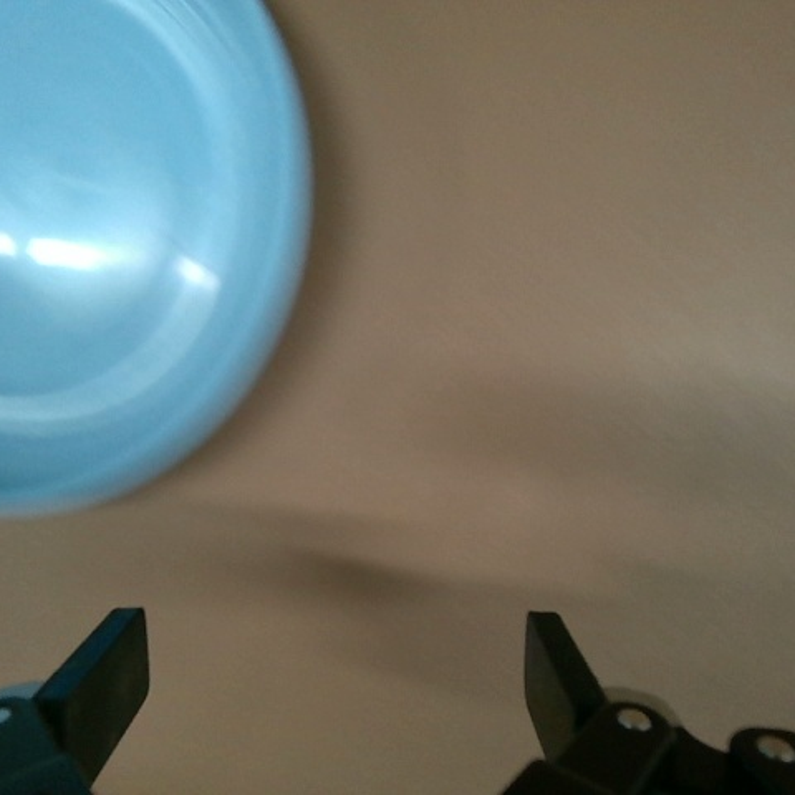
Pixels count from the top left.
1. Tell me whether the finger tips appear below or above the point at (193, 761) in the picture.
above
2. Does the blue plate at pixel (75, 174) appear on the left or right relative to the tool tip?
left
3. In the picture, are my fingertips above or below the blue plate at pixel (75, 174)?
below
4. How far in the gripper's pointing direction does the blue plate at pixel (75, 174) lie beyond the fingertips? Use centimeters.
5.7 centimeters
